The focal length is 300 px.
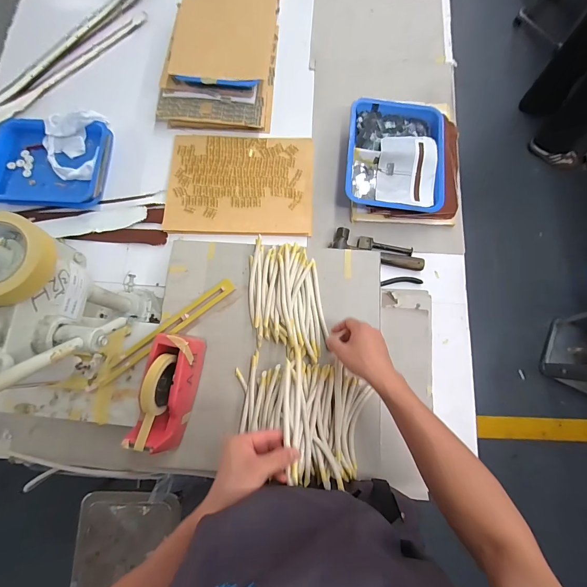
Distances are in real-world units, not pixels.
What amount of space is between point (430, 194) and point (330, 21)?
0.570m

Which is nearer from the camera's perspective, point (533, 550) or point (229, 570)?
point (229, 570)

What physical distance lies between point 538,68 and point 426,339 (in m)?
1.915

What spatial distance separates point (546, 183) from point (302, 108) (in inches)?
56.33

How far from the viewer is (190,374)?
53.6 centimetres

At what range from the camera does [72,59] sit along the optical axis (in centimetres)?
81.7

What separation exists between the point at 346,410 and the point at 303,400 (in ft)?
0.296

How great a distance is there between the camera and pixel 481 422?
1.354 metres

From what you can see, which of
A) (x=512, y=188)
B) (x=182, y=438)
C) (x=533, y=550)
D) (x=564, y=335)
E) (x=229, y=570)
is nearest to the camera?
(x=229, y=570)

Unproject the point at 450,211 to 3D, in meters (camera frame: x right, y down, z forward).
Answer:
(0.361, -0.189, 0.712)

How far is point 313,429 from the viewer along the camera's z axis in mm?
525

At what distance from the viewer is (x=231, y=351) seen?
0.599 metres

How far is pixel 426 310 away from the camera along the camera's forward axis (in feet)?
2.086

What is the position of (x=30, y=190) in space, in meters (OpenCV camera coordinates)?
(-0.619, -0.243, 0.711)

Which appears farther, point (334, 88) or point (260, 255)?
point (334, 88)

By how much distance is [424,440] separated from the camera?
40.2cm

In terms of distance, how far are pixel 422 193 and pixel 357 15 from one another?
1.792ft

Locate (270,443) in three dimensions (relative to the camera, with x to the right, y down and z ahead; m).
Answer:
(-0.033, 0.208, 0.420)

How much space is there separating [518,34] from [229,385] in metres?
2.290

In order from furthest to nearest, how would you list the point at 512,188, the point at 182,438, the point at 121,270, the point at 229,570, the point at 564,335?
the point at 512,188 > the point at 564,335 > the point at 121,270 > the point at 182,438 > the point at 229,570

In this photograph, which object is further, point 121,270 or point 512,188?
point 512,188

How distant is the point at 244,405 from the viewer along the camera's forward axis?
0.566m

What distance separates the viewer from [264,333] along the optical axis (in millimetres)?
597
